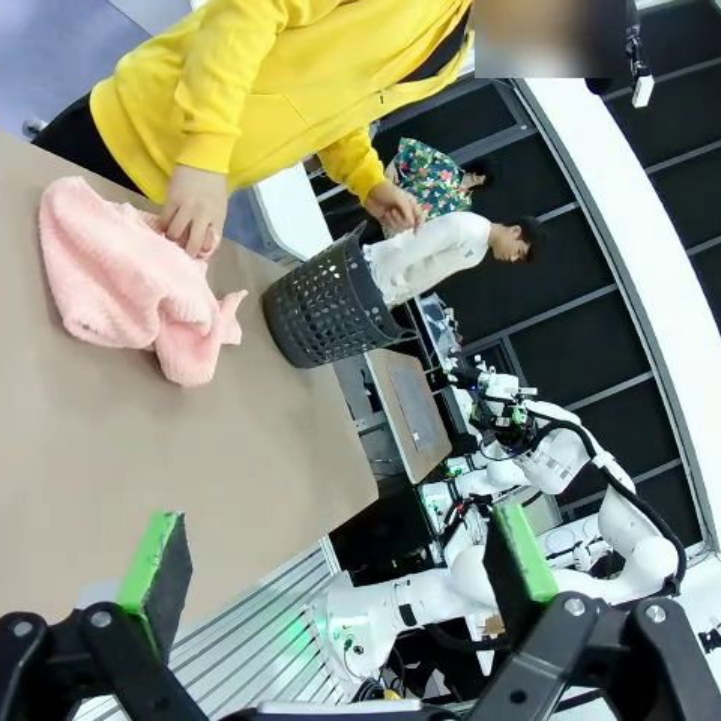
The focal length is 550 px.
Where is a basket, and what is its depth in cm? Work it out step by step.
Pixel: (328, 314)
Opposite edges: (277, 345), (377, 287)
Apparent size = sqrt((377 - 277)^2 + (345 - 287)^2) = 116 px
Physical size: about 22.7 cm
Distance = focal length * physical size / apparent size = 550 * 22.7 / 116 = 107.6 cm
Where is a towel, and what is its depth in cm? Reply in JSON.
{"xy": [126, 289], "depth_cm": 57.9}
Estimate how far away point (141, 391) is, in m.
0.620
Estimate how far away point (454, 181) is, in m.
3.196
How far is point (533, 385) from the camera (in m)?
4.815
